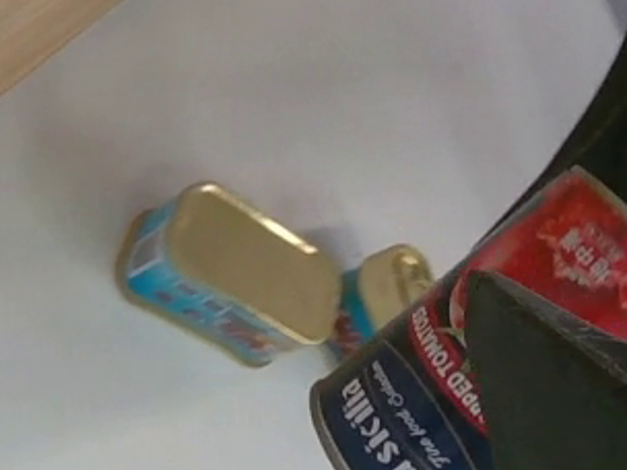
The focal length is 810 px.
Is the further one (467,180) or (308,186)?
(467,180)

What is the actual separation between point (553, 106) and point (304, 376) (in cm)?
37.8

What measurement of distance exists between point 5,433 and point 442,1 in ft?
1.538

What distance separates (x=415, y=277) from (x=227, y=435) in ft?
0.431

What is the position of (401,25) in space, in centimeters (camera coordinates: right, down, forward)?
(6.4, -15.4, 59.3)

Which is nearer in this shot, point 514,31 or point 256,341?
point 256,341

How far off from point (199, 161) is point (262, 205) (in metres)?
0.045

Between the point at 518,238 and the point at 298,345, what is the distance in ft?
0.568

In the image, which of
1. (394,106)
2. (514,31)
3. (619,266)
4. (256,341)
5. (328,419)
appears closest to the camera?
(619,266)

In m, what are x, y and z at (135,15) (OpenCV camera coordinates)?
(-0.100, -0.123, 0.438)

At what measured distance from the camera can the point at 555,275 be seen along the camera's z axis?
0.721 feet

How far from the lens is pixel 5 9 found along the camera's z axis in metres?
0.235

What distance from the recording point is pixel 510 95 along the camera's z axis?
25.76 inches

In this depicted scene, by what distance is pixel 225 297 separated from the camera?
36.2 cm

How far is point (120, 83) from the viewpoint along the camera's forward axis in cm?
41.8

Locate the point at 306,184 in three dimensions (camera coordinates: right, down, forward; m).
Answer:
(-0.005, -0.031, 0.482)

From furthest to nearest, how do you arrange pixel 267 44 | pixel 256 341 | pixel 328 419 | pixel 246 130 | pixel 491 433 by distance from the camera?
pixel 267 44, pixel 246 130, pixel 256 341, pixel 328 419, pixel 491 433

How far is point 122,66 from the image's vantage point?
42.3 cm

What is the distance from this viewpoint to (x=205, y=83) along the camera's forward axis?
0.456 meters

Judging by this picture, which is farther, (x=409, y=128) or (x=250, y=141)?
(x=409, y=128)

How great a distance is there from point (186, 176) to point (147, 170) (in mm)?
24

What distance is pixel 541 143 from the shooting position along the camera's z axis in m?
0.660

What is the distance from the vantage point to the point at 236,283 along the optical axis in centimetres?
36.6
